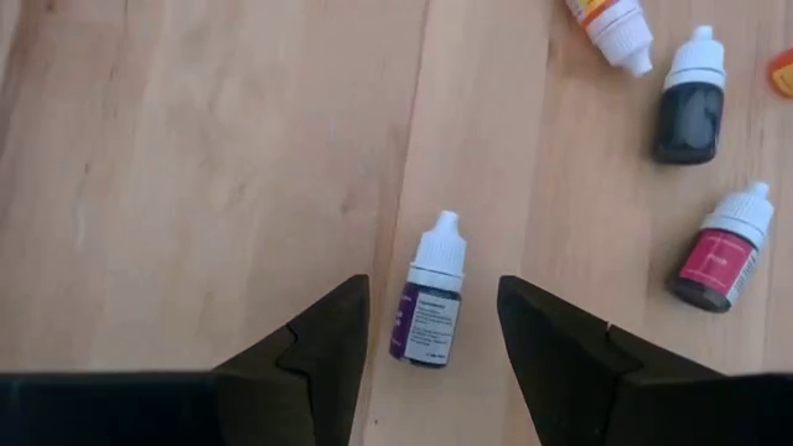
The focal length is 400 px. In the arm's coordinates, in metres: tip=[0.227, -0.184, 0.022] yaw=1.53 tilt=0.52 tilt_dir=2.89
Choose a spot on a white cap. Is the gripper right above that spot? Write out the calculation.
White cap: at (439, 254)
Where the gripper would land: (424, 295)
Gap right in the image ≈ 0.005 m
Gap up in the image ≈ 0.013 m
Image right, in the arm's axes = (cos(yaw), sin(yaw)) = (cos(1.53), sin(1.53)) = (0.041, 0.999)
Image up, in the arm's axes = (-sin(yaw), cos(yaw)) = (-0.999, 0.041)
Move = gap right × image right + gap up × image up = 0.005 × (0.041, 0.999) + 0.013 × (-0.999, 0.041) = (-0.013, 0.006) m
Target = tip + move = (0.227, -0.184) + (-0.013, 0.006) = (0.214, -0.178) m
Distance to move = √((-0.013)² + 0.006²) = 0.014 m
Lined up (within 0.02 m)? 0.014 < 0.02, so yes
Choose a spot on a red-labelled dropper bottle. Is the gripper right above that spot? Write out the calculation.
Red-labelled dropper bottle: at (721, 249)
Where the gripper would land: (424, 295)
Gap right in the image ≈ 0.101 m
Gap up in the image ≈ 0.015 m
Image right, in the arm's axes = (cos(yaw), sin(yaw)) = (cos(1.53), sin(1.53)) = (0.041, 0.999)
Image up, in the arm's axes = (-sin(yaw), cos(yaw)) = (-0.999, 0.041)
Move = gap right × image right + gap up × image up = 0.101 × (0.041, 0.999) + 0.015 × (-0.999, 0.041) = (-0.011, 0.102) m
Target = tip + move = (0.227, -0.184) + (-0.011, 0.102) = (0.216, -0.082) m
Distance to move = √((-0.011)² + 0.102²) = 0.103 m
Lined up (within 0.02 m)? 0.103 ≥ 0.02, so no
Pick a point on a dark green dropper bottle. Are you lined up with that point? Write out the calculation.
Dark green dropper bottle: at (690, 105)
Where the gripper would land: (424, 295)
Gap right in the image ≈ 0.093 m
Gap up in the image ≈ 0.065 m
Image right, in the arm's axes = (cos(yaw), sin(yaw)) = (cos(1.53), sin(1.53)) = (0.041, 0.999)
Image up, in the arm's axes = (-sin(yaw), cos(yaw)) = (-0.999, 0.041)
Move = gap right × image right + gap up × image up = 0.093 × (0.041, 0.999) + 0.065 × (-0.999, 0.041) = (-0.061, 0.096) m
Target = tip + move = (0.227, -0.184) + (-0.061, 0.096) = (0.166, -0.088) m
Distance to move = √((-0.061)² + 0.096²) = 0.114 m
Lined up (within 0.02 m)? 0.114 ≥ 0.02, so no
